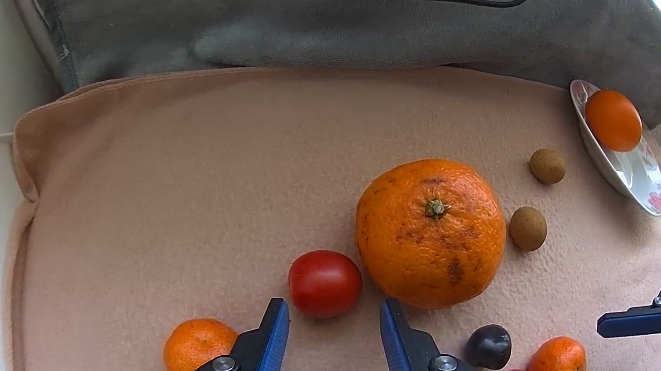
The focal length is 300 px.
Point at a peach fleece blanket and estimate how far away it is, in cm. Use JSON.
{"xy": [193, 197], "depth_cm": 15.3}
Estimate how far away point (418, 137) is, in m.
0.19
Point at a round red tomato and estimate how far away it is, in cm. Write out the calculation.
Pixel: (324, 283)
Edges: (288, 284), (362, 284)
Size in the image = 362 - 288 = 74 px
Actual size ≈ 3.2 cm
Distance from the camera = focal length × actual size / size in the image = 300 × 3.2 / 74 = 13.0 cm
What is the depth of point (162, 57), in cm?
16.5
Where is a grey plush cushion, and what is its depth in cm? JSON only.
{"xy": [292, 0], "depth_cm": 14.8}
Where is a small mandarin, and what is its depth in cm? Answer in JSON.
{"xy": [197, 344], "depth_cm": 10.4}
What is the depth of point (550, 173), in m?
0.18
